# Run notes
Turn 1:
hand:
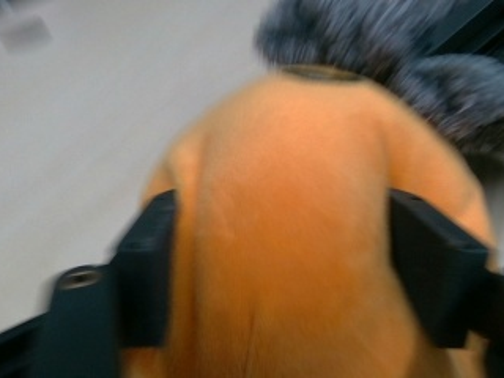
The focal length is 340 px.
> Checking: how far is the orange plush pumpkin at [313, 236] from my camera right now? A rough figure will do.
0.09 m
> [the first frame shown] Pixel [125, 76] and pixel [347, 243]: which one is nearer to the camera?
pixel [347, 243]
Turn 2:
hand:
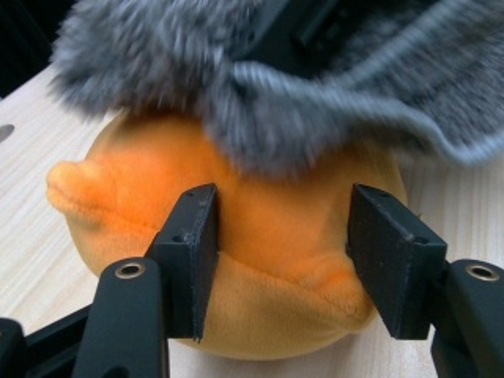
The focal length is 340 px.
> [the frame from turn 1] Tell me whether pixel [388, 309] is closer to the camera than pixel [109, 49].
yes
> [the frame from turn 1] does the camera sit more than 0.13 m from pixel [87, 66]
yes
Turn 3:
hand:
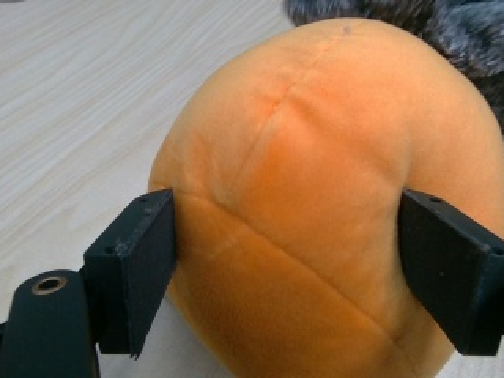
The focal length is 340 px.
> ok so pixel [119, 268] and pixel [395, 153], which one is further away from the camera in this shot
pixel [395, 153]
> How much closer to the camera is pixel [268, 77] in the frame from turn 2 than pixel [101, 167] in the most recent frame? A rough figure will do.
0.12 m
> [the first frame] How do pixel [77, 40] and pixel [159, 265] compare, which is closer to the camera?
pixel [159, 265]
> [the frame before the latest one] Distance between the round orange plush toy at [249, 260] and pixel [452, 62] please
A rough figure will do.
0.08 m
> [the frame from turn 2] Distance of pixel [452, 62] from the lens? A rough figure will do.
0.09 m
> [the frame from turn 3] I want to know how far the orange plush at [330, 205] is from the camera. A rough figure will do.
0.08 m
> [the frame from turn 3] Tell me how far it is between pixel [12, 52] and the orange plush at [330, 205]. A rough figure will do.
0.32 m
